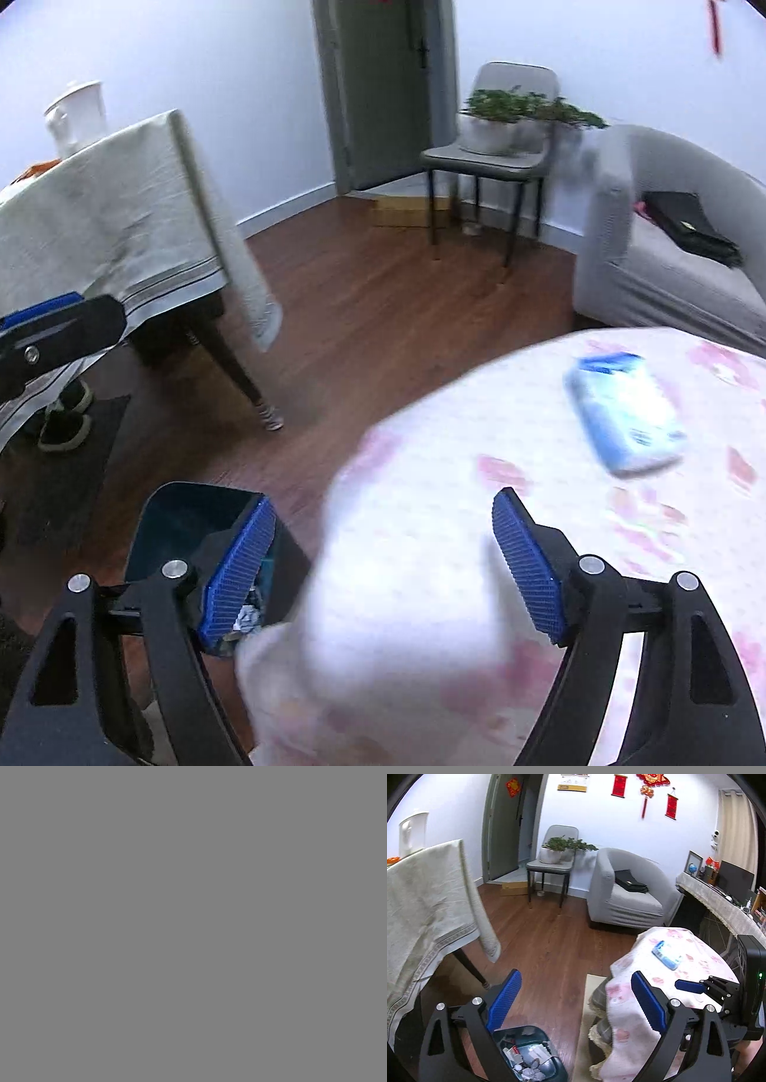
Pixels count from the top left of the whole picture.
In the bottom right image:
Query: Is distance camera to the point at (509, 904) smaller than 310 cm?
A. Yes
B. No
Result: A. Yes
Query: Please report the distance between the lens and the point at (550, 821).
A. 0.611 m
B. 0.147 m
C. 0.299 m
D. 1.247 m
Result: D. 1.247 m
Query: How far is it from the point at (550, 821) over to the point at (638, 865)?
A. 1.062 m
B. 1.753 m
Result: A. 1.062 m
